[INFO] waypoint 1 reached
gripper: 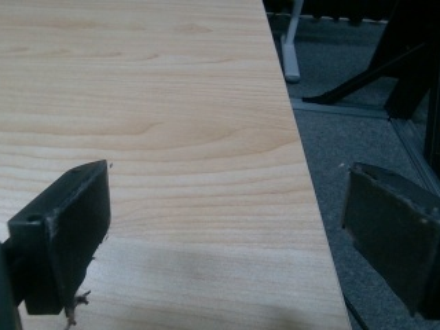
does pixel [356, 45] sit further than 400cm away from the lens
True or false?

false

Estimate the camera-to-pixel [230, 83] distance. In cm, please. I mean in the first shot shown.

24.0

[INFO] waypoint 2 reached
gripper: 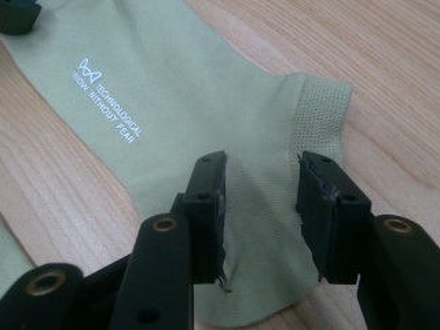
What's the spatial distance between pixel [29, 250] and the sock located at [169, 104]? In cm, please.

7.7

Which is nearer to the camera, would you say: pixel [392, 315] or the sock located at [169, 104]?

pixel [392, 315]

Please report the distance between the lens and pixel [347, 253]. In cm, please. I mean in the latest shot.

7.1

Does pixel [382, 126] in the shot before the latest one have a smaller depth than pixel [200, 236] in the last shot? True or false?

false

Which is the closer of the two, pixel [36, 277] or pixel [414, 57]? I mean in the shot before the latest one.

pixel [36, 277]

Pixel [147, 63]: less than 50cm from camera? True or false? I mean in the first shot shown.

true

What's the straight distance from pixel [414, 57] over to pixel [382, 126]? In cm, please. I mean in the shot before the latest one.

29.5

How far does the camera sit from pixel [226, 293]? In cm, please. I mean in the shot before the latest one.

12.2

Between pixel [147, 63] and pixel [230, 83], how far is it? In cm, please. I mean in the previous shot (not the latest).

7.5

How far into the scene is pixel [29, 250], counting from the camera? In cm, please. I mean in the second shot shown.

11.1

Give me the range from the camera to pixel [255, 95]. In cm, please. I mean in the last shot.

12.8

